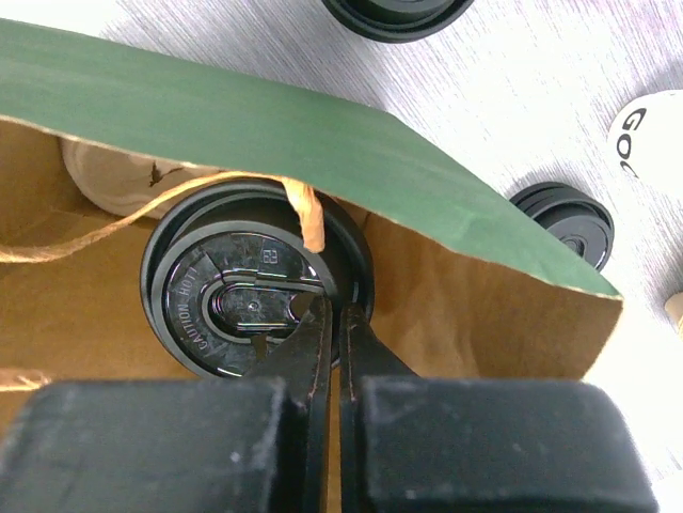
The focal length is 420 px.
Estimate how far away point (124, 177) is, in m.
0.284
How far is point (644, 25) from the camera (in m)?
0.303
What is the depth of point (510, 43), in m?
0.301
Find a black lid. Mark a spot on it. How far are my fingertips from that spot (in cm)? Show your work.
Where the fingertips would meet: pixel (335, 306), depth ≈ 14.9 cm
Black lid: pixel (572, 216), depth ≈ 31.0 cm
Forward = object depth − fingertip depth = 31.0 − 14.9 = 16.1 cm
Right of the fingertips ≈ 17.4 cm
Down from the fingertips ≈ -4.7 cm
Straight-line distance = √(forward² + right² + down²) = √(16.1² + 17.4² + (-4.7)²) = 24.2 cm
